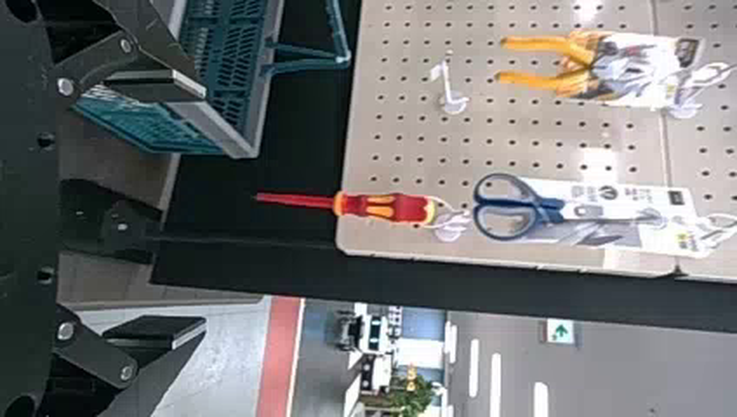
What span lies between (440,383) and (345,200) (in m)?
4.434

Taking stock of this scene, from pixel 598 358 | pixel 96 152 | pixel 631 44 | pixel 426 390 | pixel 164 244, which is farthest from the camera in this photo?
pixel 426 390

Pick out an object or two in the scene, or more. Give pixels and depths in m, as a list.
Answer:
- scissors [543,209]: 0.373 m

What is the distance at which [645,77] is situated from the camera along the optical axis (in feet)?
1.310

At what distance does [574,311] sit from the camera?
1.513 ft

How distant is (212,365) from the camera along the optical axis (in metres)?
2.394

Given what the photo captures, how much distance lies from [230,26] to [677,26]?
610mm

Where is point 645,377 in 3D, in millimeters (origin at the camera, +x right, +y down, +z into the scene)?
(2606, 1648, 3595)

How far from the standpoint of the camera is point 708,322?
0.442 meters

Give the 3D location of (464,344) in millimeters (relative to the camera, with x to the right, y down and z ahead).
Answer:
(960, 1468, 3994)

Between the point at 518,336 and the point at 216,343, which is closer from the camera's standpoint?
the point at 216,343

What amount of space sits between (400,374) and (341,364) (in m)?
0.843

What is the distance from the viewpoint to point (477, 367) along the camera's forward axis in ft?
12.874

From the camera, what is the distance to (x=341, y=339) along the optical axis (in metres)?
4.971

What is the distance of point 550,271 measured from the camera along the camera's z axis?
1.553ft

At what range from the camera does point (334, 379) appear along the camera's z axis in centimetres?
464.2

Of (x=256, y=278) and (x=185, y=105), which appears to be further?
(x=256, y=278)

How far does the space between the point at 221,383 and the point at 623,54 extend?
2.810 metres
